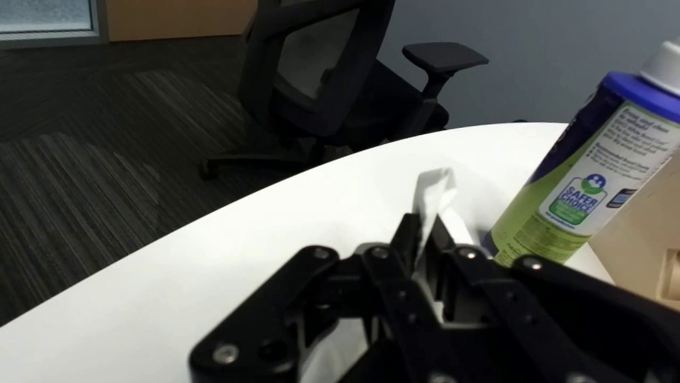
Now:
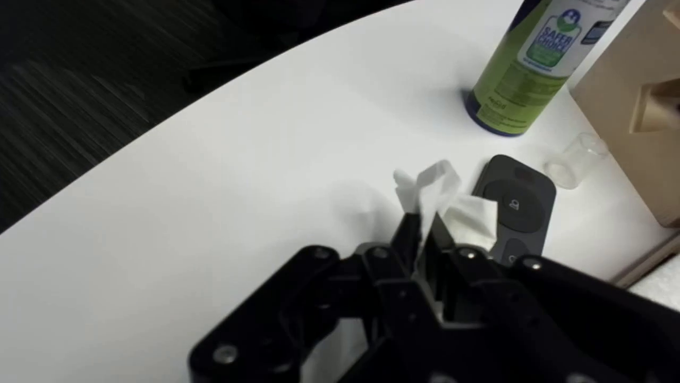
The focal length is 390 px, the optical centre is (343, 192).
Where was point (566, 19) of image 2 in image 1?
[591, 182]
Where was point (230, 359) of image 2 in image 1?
on the gripper
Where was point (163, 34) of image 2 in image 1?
[191, 124]
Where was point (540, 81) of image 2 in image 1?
[563, 236]
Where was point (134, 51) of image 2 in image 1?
[160, 136]
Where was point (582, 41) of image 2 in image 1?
[608, 205]
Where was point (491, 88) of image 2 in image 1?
[510, 235]
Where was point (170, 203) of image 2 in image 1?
[151, 333]
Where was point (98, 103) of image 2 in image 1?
[113, 180]
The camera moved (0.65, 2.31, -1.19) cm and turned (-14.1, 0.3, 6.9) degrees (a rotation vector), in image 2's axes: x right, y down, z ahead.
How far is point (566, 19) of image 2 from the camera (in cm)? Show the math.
Match in image 1: (591, 182)
Lens distortion: small
Without the rotation = (591, 182) rotated by (14.1, -0.3, -6.9) degrees = (591, 52)
Shift in y = 52 - 19 = 33 px
Pixels from centre = 52 - 192 = -140 px
Depth = (focal length * move down - pixels from centre * move ahead) / shift = (390 * 2.31 - (-140) * (-1.19)) / 33 = (900.9 - 166.6) / 33 = 734.3 / 33 = 22.3 cm
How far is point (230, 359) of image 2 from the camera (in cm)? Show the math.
Match in image 1: it moves with the camera, so can't triangulate
Depth: about 8.3 cm
